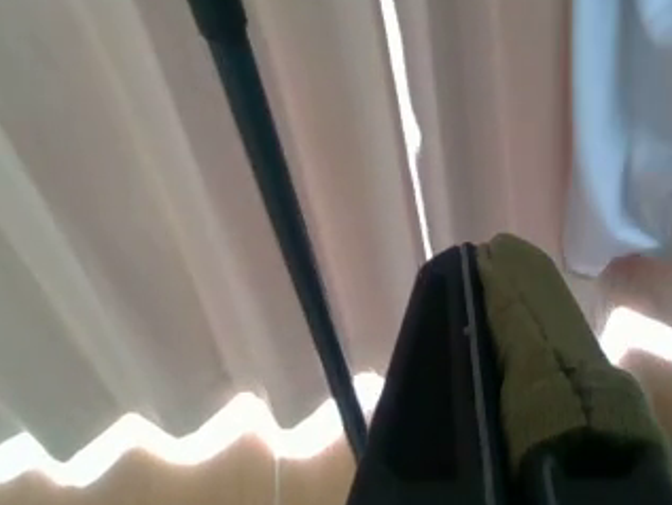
Where along the depth axis is the surface at x=289, y=455, counting from the camera?
(A) 104 cm (B) 72 cm
(A) 104 cm
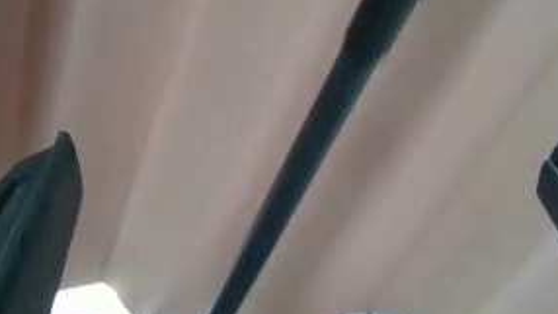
Where along the depth axis is the surface at x=12, y=137, counting from the camera?
(A) 269 cm (B) 139 cm (C) 72 cm
(C) 72 cm
